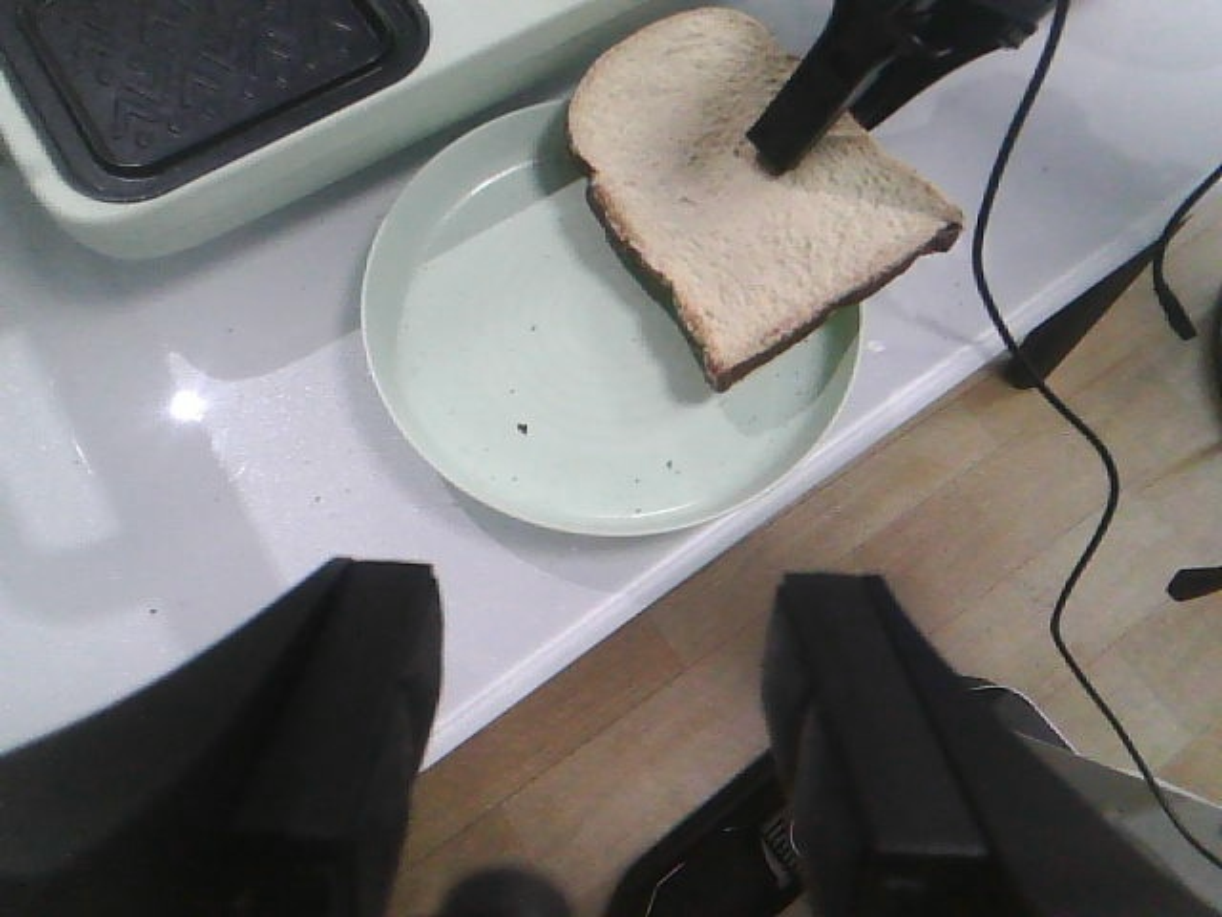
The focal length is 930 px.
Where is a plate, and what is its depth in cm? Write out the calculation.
Position in the image: (527, 367)
Edge pixels: (391, 210), (776, 482)
Size in the image = sqrt((776 - 391)^2 + (482 - 210)^2) = 471 px
Physical size: about 17.6 cm
Depth = focal length * physical size / size in the image = 930 * 17.6 / 471 = 34.8 cm
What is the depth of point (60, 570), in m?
0.321
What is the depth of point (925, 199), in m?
0.343
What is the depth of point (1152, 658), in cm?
105.6
